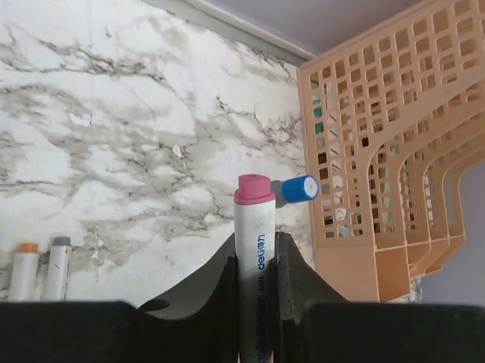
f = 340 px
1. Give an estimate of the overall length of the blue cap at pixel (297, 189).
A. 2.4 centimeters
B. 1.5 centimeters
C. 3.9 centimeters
C. 3.9 centimeters
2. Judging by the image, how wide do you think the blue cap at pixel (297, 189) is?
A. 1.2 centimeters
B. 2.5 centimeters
B. 2.5 centimeters
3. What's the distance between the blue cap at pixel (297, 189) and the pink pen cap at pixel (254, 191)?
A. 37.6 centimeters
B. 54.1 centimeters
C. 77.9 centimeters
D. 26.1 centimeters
D. 26.1 centimeters
